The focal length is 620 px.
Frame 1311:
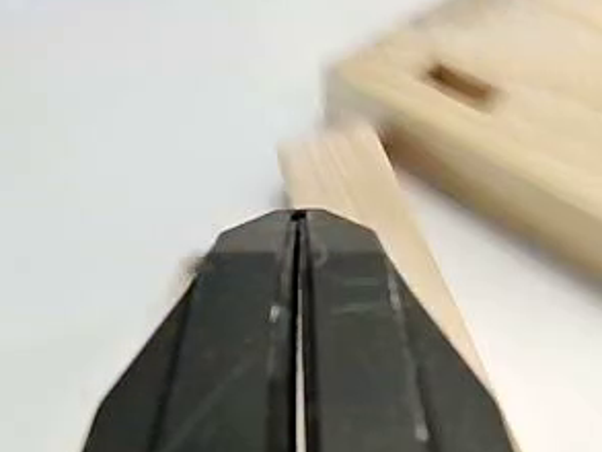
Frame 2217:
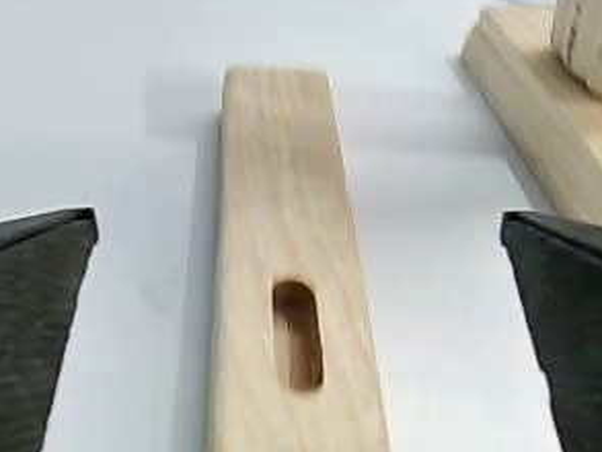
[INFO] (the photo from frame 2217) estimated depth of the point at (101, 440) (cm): 13.0
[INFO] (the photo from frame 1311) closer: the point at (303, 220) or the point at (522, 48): point at (303, 220)
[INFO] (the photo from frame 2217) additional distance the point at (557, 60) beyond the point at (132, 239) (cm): 6.0
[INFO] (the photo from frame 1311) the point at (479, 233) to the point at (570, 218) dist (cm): 2.9
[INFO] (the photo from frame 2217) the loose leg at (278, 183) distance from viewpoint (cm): 16.8
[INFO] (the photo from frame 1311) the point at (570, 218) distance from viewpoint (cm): 17.9
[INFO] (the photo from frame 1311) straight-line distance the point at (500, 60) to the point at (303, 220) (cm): 16.2
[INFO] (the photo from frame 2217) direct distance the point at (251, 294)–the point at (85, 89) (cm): 10.6
